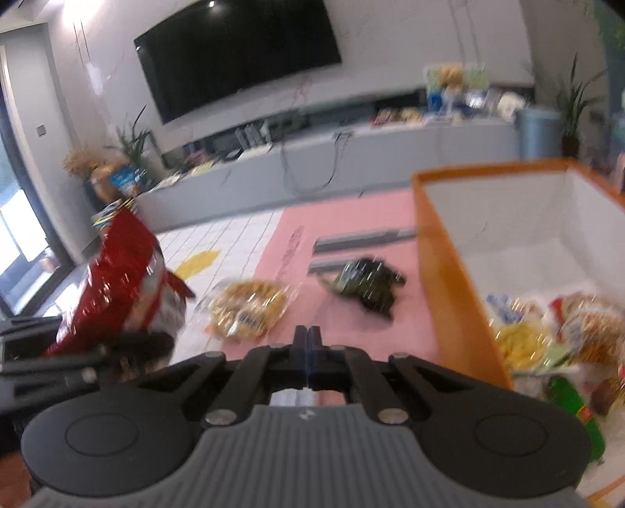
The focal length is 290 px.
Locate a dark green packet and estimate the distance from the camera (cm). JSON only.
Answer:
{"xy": [367, 285], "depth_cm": 29.0}

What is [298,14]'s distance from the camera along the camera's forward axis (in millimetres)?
1104

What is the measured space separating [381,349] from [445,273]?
0.10m

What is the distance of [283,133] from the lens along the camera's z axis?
161.2cm

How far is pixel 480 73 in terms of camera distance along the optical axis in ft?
3.86

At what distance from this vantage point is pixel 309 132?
5.320 ft

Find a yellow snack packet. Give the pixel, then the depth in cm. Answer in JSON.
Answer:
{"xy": [245, 308], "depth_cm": 30.2}

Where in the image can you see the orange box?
(449, 281)

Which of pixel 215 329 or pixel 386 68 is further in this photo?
pixel 386 68

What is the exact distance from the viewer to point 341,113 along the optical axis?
1569mm

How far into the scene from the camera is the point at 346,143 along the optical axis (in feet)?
4.52

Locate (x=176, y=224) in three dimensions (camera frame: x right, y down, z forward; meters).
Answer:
(-0.916, -0.264, 1.859)

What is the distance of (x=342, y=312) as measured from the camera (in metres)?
0.30

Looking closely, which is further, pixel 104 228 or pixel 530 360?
pixel 104 228

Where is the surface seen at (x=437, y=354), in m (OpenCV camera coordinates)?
(0.111, 0.080, 0.229)

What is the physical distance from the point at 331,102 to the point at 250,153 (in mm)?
557

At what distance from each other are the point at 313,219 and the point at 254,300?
223mm

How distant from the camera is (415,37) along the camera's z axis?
1.16 meters

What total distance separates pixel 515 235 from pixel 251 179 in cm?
148.1

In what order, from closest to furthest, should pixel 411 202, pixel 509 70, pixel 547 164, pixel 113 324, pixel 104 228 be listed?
1. pixel 113 324
2. pixel 547 164
3. pixel 411 202
4. pixel 509 70
5. pixel 104 228
